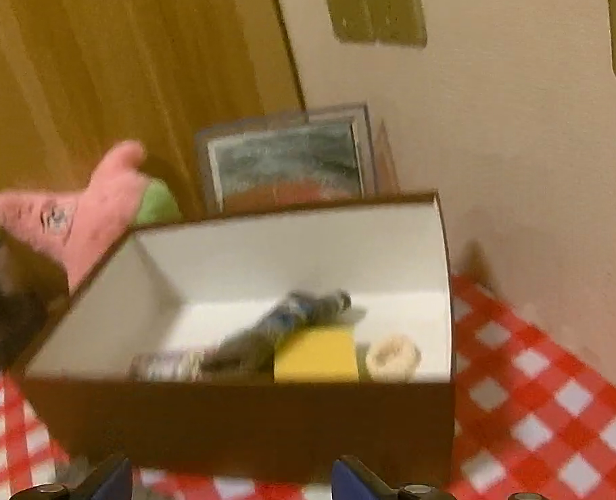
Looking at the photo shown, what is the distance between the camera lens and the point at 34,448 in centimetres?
42.9

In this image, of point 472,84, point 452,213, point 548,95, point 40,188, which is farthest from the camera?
point 40,188

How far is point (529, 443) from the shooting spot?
1.135ft

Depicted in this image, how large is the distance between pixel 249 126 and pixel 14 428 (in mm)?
452

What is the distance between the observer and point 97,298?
18.94 inches

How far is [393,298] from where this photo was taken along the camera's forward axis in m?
0.534

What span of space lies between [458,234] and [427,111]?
139 millimetres

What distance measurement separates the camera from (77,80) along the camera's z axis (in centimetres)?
59.7

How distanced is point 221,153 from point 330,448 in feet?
1.362

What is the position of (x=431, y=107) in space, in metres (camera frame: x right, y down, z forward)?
(0.131, -0.152, 0.507)

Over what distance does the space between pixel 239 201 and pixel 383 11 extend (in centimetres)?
29.3

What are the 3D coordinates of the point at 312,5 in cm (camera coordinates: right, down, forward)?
(1.6, -32.8, 61.9)

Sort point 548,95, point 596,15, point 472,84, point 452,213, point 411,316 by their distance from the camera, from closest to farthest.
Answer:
point 596,15 → point 548,95 → point 472,84 → point 411,316 → point 452,213

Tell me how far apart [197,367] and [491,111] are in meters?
0.372

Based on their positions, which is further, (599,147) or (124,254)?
(124,254)

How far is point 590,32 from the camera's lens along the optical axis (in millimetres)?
297

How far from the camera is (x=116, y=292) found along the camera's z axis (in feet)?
1.684

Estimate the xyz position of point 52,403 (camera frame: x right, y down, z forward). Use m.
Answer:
(-0.204, 0.118, 0.353)

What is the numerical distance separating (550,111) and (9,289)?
0.606 metres

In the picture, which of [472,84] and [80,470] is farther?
[472,84]

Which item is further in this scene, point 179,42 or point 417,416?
point 179,42

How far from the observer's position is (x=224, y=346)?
0.440 meters

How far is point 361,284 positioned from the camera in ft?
1.764
